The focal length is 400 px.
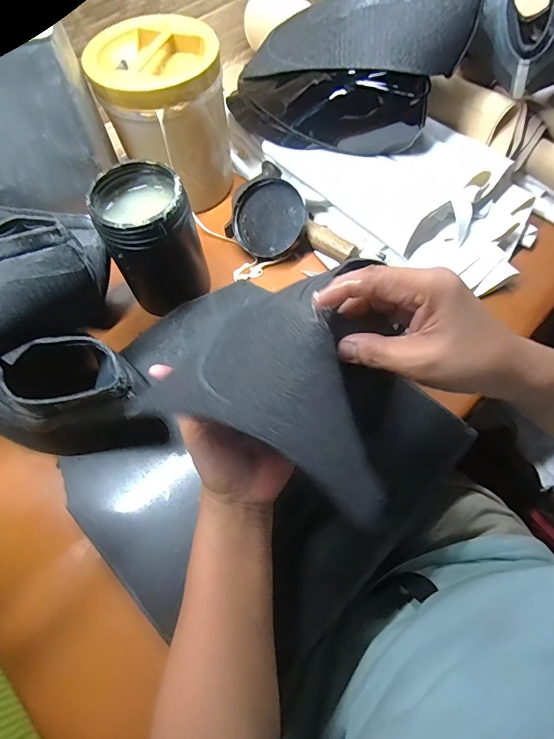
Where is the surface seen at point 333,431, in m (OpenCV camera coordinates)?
(0.029, 0.032, 0.210)

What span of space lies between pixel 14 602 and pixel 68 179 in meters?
0.427

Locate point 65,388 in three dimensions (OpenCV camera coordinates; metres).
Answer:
(-0.220, 0.020, 0.419)

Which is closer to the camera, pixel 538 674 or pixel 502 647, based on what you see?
pixel 538 674

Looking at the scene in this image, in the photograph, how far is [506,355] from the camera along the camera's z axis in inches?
10.09

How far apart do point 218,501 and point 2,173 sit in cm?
40.9

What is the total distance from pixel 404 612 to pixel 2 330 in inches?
17.23

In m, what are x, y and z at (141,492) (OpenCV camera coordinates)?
(-0.126, 0.114, 0.376)

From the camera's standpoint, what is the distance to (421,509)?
0.361m

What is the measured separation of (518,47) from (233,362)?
441 mm

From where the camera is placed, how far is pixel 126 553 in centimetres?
35.1

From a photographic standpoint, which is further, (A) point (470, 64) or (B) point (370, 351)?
(A) point (470, 64)

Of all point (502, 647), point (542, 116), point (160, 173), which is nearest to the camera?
point (502, 647)

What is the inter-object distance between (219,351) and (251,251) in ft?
0.993

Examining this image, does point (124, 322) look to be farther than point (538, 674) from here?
Yes

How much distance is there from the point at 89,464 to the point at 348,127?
47.9 centimetres

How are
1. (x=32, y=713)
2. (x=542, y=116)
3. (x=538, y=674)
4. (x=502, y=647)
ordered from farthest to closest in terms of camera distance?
(x=542, y=116), (x=32, y=713), (x=502, y=647), (x=538, y=674)

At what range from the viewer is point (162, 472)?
0.385m

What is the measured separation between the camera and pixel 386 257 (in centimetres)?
48.6

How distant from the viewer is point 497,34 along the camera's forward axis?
1.355 ft

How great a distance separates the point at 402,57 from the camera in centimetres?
40.9

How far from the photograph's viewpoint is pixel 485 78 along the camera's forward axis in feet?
1.554

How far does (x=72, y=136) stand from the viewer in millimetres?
415
